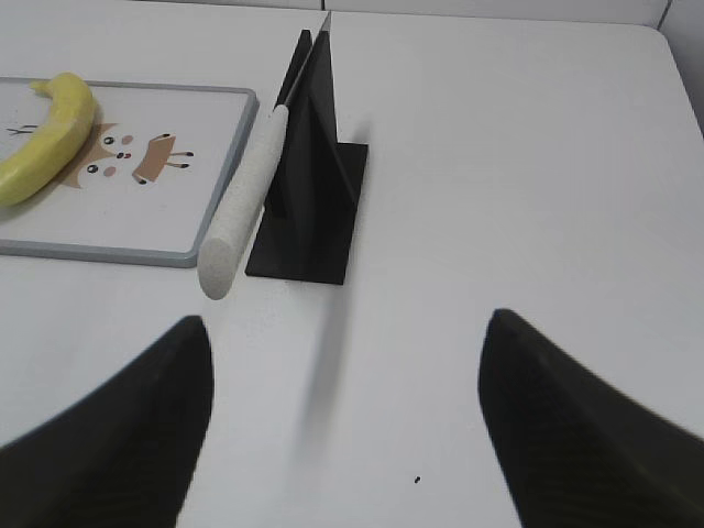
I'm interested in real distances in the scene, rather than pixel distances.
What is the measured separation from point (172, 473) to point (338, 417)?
263 millimetres

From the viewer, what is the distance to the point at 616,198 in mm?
450

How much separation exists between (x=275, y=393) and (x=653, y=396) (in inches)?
9.64

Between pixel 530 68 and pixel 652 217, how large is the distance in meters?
0.210

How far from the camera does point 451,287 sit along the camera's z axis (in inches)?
15.90

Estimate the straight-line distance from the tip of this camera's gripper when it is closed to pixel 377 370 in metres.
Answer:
0.254

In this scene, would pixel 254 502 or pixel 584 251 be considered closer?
pixel 254 502

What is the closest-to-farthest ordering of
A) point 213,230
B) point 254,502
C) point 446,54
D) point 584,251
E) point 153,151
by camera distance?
point 213,230 → point 254,502 → point 584,251 → point 153,151 → point 446,54

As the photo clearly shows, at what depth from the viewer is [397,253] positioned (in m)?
0.426

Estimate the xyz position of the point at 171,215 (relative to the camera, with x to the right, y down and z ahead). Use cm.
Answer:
(-15.2, -2.4, 45.0)

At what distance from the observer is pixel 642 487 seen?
61 millimetres

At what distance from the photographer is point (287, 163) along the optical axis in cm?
33.0

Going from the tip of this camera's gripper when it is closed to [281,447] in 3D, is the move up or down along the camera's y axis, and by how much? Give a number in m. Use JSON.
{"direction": "down", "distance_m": 0.102}

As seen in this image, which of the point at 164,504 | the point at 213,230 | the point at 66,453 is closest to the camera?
the point at 66,453

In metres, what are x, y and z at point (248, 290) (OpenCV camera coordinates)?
(-0.081, 0.036, 0.409)

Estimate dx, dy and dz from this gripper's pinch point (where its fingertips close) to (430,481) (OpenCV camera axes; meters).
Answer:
(0.047, 0.116, 0.203)

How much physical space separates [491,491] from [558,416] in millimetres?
269

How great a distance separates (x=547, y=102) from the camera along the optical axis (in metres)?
0.527

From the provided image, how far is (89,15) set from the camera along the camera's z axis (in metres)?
0.649

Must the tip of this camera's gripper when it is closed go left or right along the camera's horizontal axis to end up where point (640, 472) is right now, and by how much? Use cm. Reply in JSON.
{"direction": "right", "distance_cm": 3.5}

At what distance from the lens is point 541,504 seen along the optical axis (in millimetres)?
91

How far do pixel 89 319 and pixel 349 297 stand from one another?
0.191 meters

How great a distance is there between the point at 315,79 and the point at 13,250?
0.279 meters

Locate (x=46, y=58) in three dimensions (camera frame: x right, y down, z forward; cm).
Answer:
(-33.9, -20.4, 59.9)

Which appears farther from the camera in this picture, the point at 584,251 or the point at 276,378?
the point at 584,251

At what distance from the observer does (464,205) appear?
45.2 centimetres
